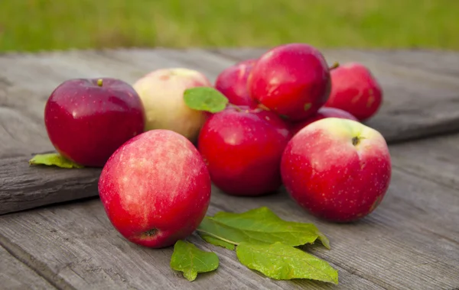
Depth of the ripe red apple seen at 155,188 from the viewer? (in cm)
51.6 centimeters
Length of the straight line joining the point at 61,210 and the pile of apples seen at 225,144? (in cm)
11.4 centimeters
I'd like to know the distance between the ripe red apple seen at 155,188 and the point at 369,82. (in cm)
26.6 centimeters
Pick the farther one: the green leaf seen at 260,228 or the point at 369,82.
The point at 369,82
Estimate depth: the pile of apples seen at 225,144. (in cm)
60.0 centimeters
